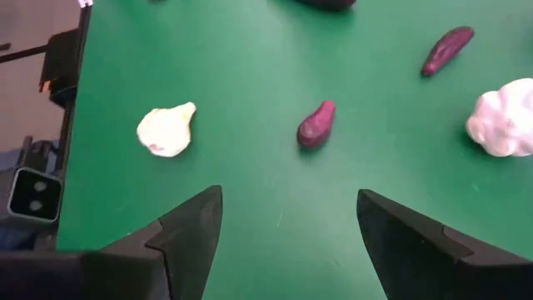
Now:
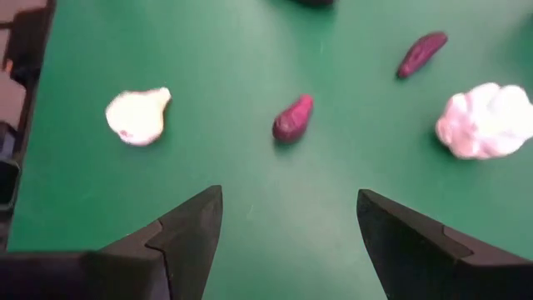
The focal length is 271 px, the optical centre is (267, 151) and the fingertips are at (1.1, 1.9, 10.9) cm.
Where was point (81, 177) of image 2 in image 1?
[116, 189]
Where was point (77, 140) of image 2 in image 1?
[112, 155]
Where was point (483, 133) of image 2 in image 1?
[520, 130]
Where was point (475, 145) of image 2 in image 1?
[511, 143]
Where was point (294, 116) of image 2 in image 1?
[317, 122]
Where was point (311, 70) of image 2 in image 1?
[331, 75]
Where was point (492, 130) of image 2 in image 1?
[529, 127]
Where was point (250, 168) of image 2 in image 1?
[275, 175]
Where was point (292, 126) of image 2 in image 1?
[316, 132]
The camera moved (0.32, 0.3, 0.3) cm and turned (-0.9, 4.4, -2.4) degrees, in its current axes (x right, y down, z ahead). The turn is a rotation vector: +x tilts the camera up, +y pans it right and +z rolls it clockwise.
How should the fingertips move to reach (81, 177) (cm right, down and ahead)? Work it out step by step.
Match in image 1: (116, 189)
Lens distortion: small
Corrected for the turn = (116, 189) rotated by (0.9, -4.4, 2.4) degrees = (86, 179)
Disparity in x = 86 - 81 = 5 px, too small to triangulate
Depth ≈ 24.1 cm
Right of the camera ≈ -16.8 cm
Down from the camera ≈ 2.3 cm
Offset = (right, down, depth) - fingertips = (-16.8, 2.3, 24.1) - (1.1, 1.9, 10.9) = (-17.9, 0.4, 13.2) cm
Between the fingers? no
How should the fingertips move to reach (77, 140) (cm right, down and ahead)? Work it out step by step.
Match in image 1: (112, 155)
Lens distortion: small
Corrected for the turn = (112, 155) rotated by (0.9, -4.4, 2.4) degrees = (83, 144)
Disparity in x = 83 - 77 = 6 px, too small to triangulate
Depth ≈ 25.7 cm
Right of the camera ≈ -18.3 cm
Down from the camera ≈ -1.0 cm
Offset = (right, down, depth) - fingertips = (-18.3, -1.0, 25.7) - (1.1, 1.9, 10.9) = (-19.4, -2.9, 14.8) cm
Between the fingers? no
